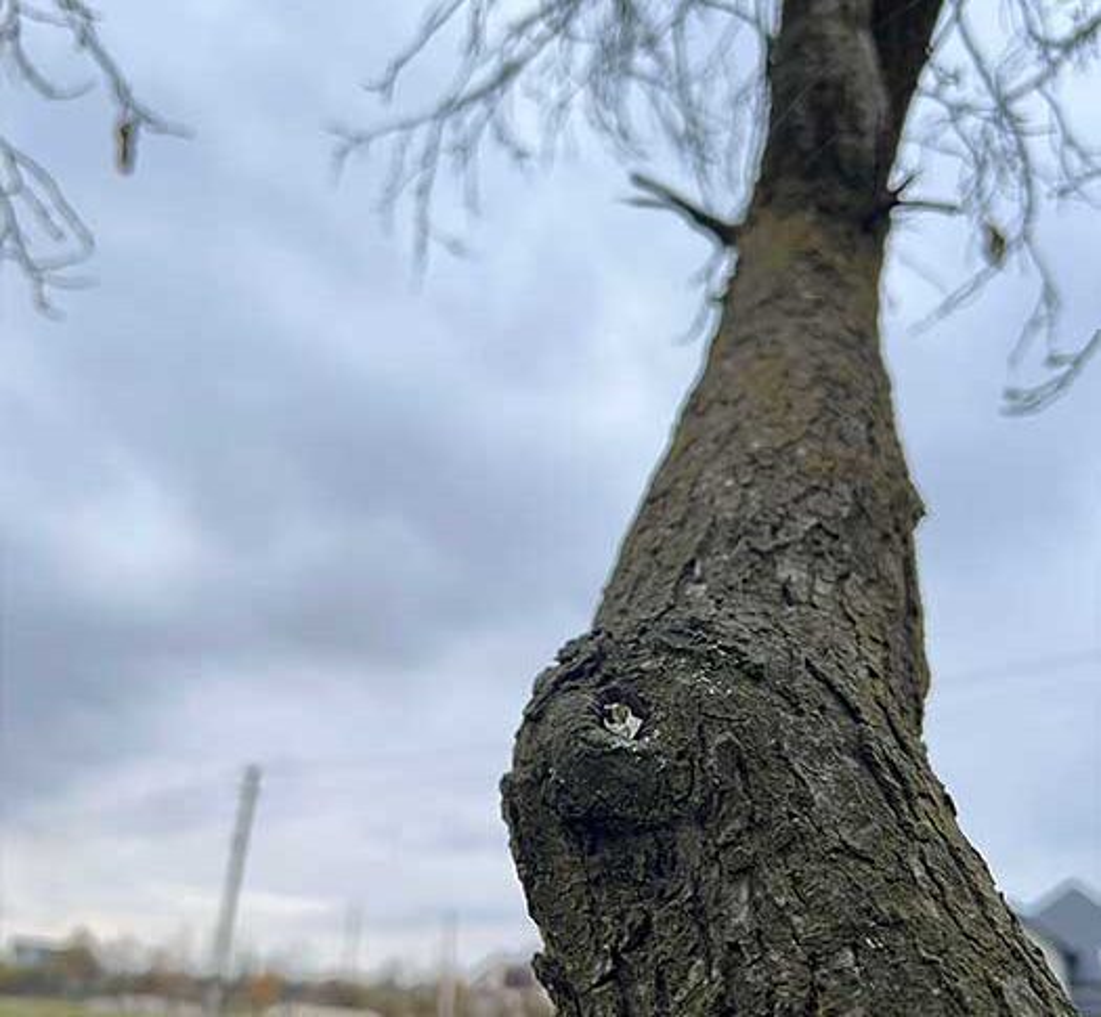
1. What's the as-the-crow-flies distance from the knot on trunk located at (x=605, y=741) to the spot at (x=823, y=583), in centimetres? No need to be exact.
They're about 28 centimetres apart.
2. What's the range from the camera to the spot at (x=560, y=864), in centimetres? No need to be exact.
Maybe 94 centimetres.
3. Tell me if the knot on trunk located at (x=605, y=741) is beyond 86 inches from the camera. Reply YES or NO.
NO
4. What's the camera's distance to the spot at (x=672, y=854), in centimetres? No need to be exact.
It's about 91 centimetres away.
